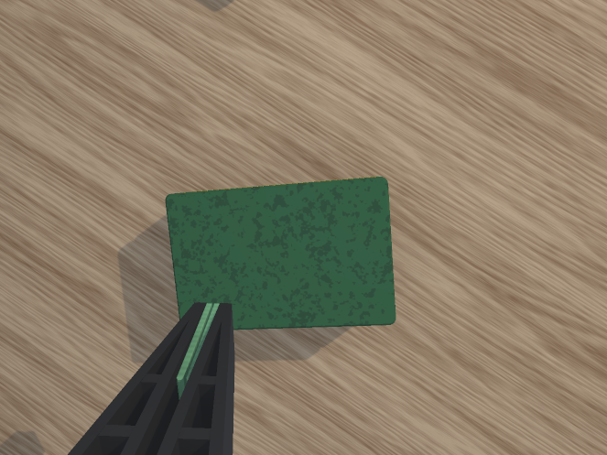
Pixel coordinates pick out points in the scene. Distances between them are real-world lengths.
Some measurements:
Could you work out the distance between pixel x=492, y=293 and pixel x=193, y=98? 17 centimetres
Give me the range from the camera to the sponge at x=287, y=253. 18 centimetres
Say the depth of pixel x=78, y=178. 22 centimetres
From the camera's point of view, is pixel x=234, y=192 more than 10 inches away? no
